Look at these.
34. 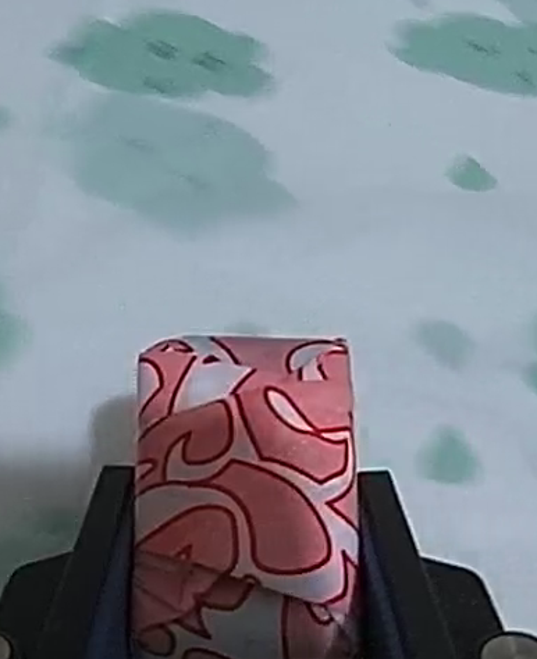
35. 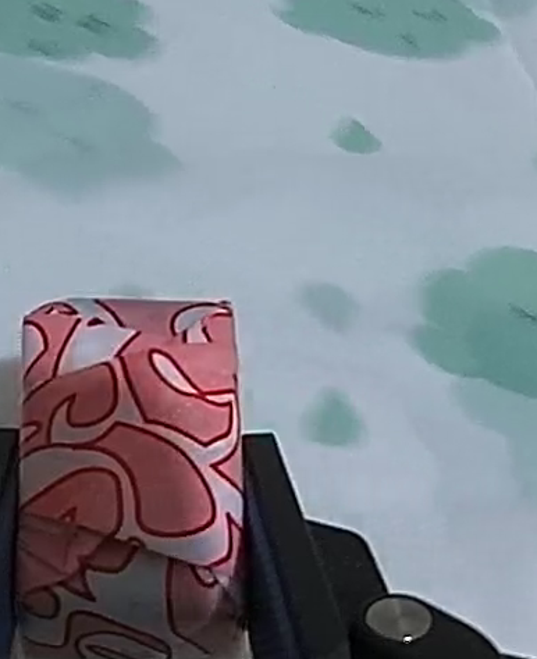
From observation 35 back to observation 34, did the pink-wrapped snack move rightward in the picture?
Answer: yes
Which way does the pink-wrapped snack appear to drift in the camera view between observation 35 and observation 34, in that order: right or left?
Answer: right
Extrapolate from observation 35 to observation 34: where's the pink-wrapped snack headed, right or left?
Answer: right
